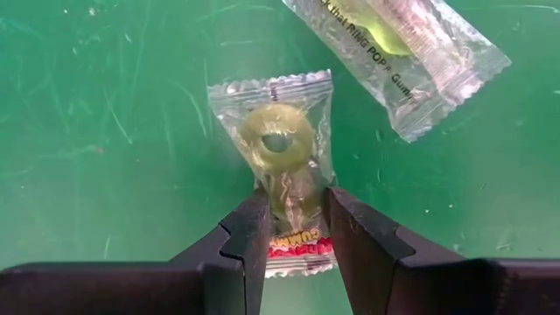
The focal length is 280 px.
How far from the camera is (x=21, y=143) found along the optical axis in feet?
0.371

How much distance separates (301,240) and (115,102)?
0.087 meters

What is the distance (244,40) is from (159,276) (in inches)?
3.38

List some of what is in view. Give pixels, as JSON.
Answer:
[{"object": "pale clear-greenish wrapped candy", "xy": [279, 139]}]

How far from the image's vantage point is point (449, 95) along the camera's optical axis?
3.79 inches

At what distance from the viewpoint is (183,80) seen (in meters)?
0.104

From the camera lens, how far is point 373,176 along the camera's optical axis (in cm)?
10.3

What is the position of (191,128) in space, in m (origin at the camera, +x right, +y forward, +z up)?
(-0.032, 0.106, 0.010)

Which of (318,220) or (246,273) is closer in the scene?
(246,273)

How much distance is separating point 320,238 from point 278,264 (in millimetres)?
19

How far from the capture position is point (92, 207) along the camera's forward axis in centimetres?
11.4

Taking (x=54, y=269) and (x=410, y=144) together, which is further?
(x=410, y=144)

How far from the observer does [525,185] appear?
0.099 metres

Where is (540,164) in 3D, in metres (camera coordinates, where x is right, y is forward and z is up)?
(0.091, 0.098, -0.003)

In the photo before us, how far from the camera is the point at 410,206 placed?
0.339ft

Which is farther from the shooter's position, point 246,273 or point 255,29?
point 255,29

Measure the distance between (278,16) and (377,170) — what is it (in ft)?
0.211

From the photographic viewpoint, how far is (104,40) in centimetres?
10.5
